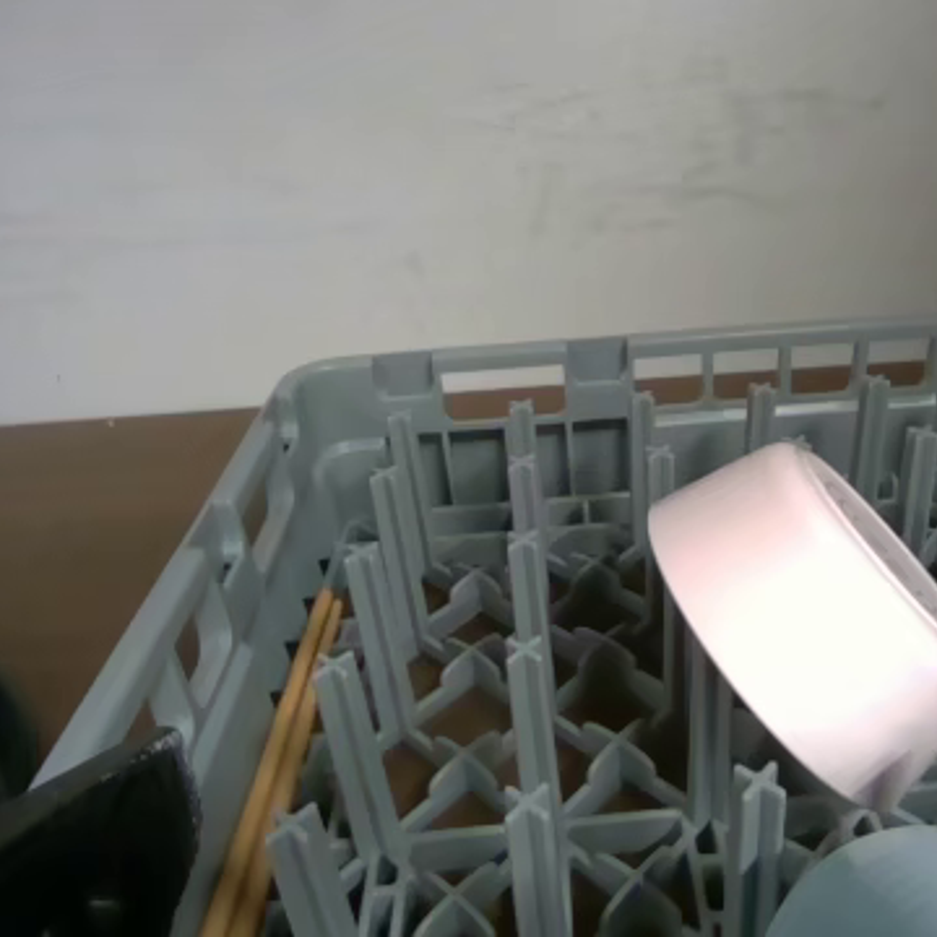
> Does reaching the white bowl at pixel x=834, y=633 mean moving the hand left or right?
Right.
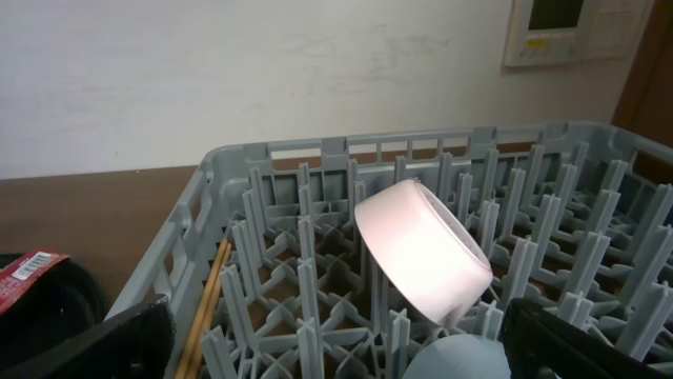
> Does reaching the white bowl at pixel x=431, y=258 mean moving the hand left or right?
Right.
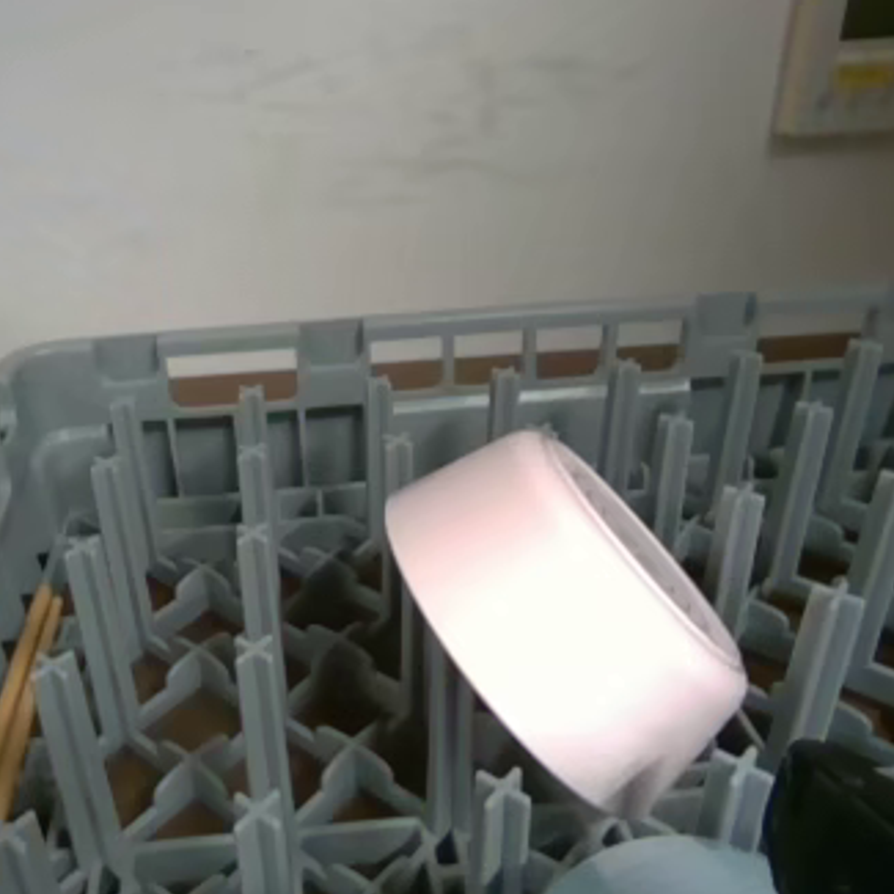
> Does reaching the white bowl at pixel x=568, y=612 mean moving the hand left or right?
Right.
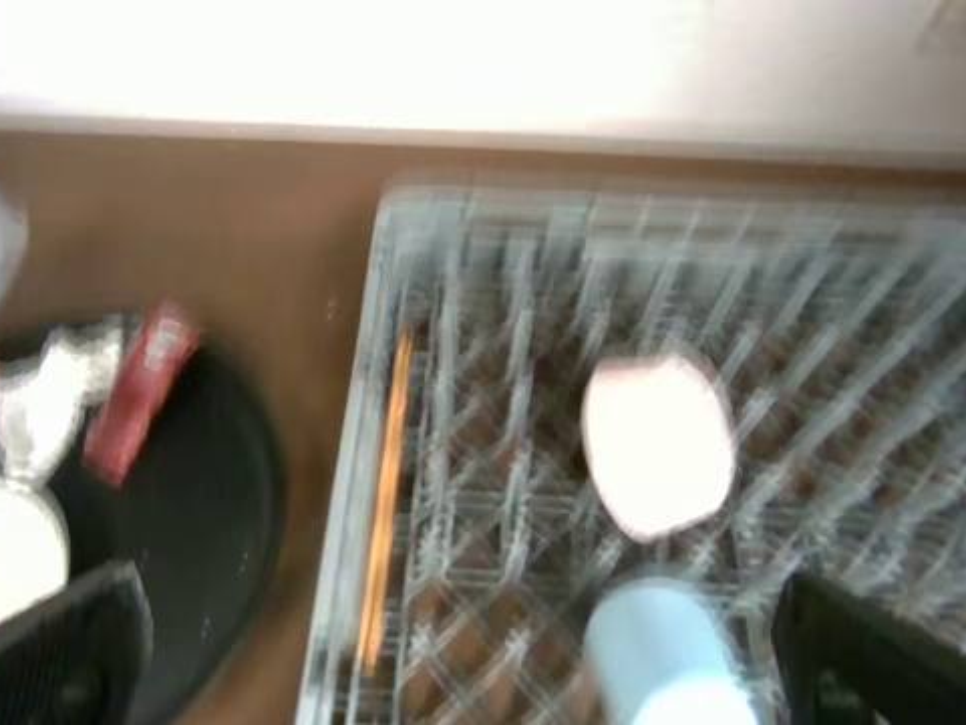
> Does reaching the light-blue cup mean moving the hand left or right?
Right.
